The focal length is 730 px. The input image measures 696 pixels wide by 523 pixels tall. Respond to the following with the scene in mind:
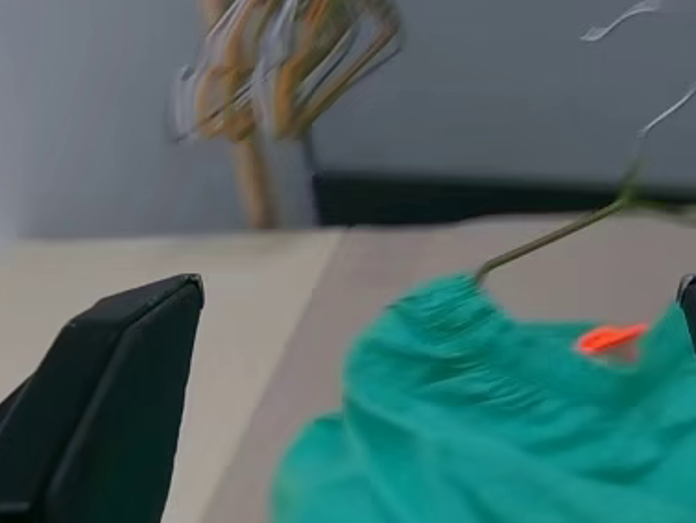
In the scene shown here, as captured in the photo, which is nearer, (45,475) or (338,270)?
(45,475)

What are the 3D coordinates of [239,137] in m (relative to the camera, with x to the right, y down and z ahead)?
(-0.092, -0.104, 0.615)

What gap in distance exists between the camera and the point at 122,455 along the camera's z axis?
0.245ft

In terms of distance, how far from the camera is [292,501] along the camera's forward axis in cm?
35.5

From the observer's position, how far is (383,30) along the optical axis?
0.775 meters

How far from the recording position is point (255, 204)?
2.495 ft

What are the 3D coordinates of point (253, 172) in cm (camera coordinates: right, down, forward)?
(-9.6, -9.0, 74.0)

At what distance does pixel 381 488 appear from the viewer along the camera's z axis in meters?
0.331

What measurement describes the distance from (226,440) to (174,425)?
393 mm

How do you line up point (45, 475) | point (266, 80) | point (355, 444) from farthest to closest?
point (266, 80)
point (355, 444)
point (45, 475)

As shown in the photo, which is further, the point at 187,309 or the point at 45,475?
the point at 187,309

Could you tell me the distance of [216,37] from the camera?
655 mm

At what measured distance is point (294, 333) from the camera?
58.4 centimetres

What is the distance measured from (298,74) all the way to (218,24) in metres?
0.112

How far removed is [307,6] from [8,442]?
2.080 feet

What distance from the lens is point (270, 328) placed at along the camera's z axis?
596mm

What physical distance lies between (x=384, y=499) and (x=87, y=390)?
27.7cm

